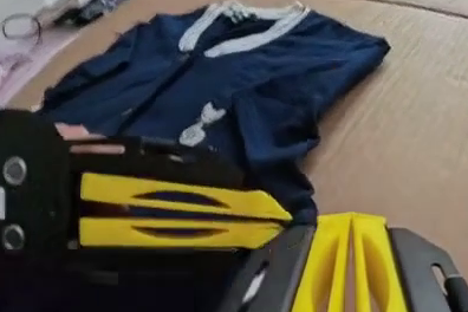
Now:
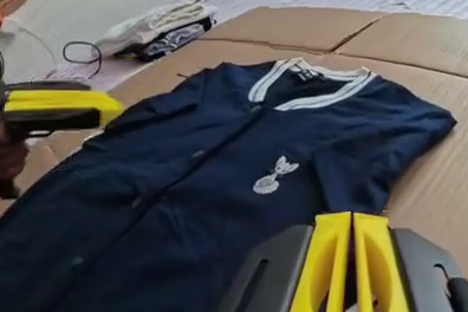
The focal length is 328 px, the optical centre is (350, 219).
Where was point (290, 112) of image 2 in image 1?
[220, 58]
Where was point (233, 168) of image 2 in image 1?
[161, 122]
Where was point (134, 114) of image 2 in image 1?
[69, 81]
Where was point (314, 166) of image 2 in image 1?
[235, 109]
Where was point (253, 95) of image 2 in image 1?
[183, 43]
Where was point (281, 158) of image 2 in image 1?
[208, 106]
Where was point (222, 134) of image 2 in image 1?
[151, 88]
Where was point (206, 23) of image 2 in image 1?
out of view
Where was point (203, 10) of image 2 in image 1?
out of view
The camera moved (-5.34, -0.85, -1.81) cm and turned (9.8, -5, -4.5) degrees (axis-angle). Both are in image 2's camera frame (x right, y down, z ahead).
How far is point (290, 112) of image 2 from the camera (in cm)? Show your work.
In image 1: (220, 58)
Lens distortion: too large to triangulate
Estimated depth ≈ 61.0 cm
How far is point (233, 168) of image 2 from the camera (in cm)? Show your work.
In image 1: (161, 122)
Lens distortion: too large to triangulate
Estimated depth ≈ 51.7 cm
